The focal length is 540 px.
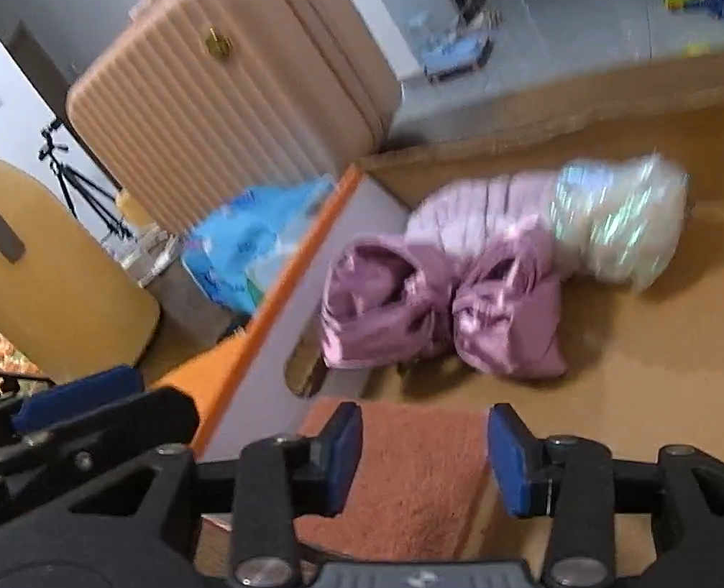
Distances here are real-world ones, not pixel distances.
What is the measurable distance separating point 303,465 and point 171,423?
6.3 cm

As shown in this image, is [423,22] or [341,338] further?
[423,22]

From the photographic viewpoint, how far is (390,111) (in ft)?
1.57

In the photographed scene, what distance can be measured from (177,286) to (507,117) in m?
0.38

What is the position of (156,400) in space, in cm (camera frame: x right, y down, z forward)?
(-5.9, 3.0, 14.3)

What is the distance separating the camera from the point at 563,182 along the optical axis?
0.24 meters

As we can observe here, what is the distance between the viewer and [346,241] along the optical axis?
308 millimetres

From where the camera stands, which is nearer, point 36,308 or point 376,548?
point 376,548

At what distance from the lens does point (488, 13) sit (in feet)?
9.85

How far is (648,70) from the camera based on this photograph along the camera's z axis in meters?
0.36

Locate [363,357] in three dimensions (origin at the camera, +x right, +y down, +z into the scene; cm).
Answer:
(0.0, 3.0, 25.3)

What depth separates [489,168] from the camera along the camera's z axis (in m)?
0.29

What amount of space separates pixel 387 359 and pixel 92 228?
2.65 metres

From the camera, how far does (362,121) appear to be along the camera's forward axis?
1.442 ft

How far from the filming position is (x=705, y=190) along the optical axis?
0.757ft

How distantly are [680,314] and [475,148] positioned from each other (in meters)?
0.14

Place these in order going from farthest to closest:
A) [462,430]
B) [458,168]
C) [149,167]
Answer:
[149,167] → [458,168] → [462,430]
